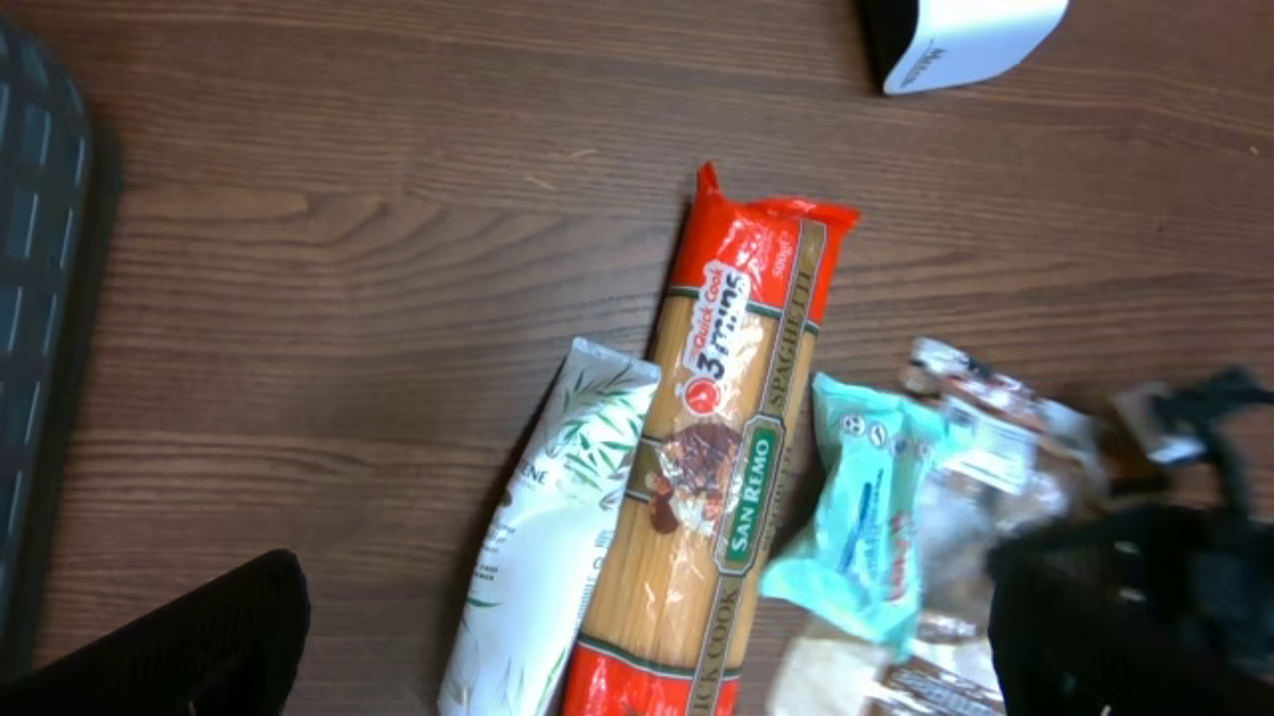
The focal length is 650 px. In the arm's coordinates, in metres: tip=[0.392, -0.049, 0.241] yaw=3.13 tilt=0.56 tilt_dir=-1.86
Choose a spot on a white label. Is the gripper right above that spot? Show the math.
White label: pixel (998, 458)
Spot straight below the gripper: (563, 469)
Offset right in the image ≈ 0.235 m
Offset up in the image ≈ 0.002 m
Image right, in the arm's axes = (cos(yaw), sin(yaw)) = (cos(3.13), sin(3.13)) = (-1.000, 0.012)
Image up, in the arm's axes = (-sin(yaw), cos(yaw)) = (-0.012, -1.000)
Move = offset right × image right + offset up × image up = 0.235 × (-1.000, 0.012) + 0.002 × (-0.012, -1.000) = (-0.235, 0.001) m
New position = tip + move = (0.392, -0.049) + (-0.235, 0.001) = (0.157, -0.048) m
Length of the move = √((-0.235)² + 0.001²) = 0.235 m
Lined up (within 0.02 m)? 0.235 ≥ 0.02, so no
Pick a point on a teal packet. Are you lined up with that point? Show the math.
Teal packet: pixel (843, 573)
Spot straight below the gripper: (563, 469)
Offset right in the image ≈ 0.136 m
Offset up in the image ≈ -0.051 m
Image right, in the arm's axes = (cos(yaw), sin(yaw)) = (cos(3.13), sin(3.13)) = (-1.000, 0.012)
Image up, in the arm's axes = (-sin(yaw), cos(yaw)) = (-0.012, -1.000)
Move = offset right × image right + offset up × image up = 0.136 × (-1.000, 0.012) + (-0.051) × (-0.012, -1.000) = (-0.135, 0.053) m
New position = tip + move = (0.392, -0.049) + (-0.135, 0.053) = (0.257, 0.004) m
Length of the move = √((-0.135)² + 0.053²) = 0.145 m
Lined up (within 0.02 m)? 0.145 ≥ 0.02, so no
